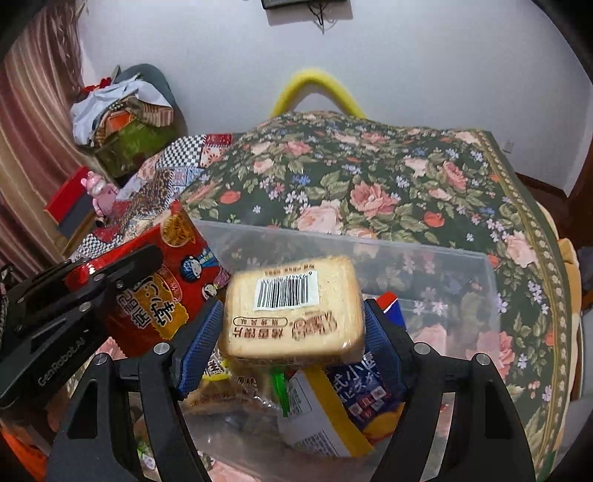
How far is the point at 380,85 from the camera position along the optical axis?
2.954 feet

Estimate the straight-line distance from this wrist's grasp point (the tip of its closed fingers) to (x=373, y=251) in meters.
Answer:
0.067

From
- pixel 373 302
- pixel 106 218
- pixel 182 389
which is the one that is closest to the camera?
pixel 182 389

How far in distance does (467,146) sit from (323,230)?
35.2 cm

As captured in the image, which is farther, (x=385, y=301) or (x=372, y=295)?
(x=372, y=295)

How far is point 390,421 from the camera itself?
0.093m

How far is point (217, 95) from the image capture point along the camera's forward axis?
1116 mm

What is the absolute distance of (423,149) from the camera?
0.337 meters

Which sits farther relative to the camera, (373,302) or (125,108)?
(125,108)

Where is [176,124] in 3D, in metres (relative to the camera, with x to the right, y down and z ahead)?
(-0.796, -0.860, 1.305)

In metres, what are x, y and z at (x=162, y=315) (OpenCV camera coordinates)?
(-0.089, 0.048, 0.138)

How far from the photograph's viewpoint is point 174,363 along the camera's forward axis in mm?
66

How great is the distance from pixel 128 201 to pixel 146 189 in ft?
0.303

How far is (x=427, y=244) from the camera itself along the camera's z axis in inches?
8.00

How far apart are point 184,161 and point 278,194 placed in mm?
622

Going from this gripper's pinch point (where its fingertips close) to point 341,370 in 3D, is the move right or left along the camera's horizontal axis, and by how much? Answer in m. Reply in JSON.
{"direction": "right", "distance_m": 0.030}

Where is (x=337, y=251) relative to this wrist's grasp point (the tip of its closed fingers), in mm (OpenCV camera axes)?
(32, -33, 31)

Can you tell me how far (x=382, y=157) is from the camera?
1.149ft

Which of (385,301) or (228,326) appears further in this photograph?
(385,301)

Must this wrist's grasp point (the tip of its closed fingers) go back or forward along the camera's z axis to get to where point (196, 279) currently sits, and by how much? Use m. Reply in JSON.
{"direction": "forward", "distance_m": 0.028}

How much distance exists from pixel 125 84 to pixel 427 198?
5.451 ft

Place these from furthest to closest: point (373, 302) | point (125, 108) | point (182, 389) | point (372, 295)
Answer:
point (125, 108)
point (372, 295)
point (373, 302)
point (182, 389)

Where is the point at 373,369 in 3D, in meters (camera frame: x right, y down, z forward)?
(0.050, 0.074, 0.116)

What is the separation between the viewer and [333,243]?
15.5 centimetres

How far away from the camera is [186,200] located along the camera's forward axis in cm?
34.9

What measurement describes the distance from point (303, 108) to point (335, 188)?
110.5cm

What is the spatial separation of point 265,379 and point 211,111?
151.6 cm
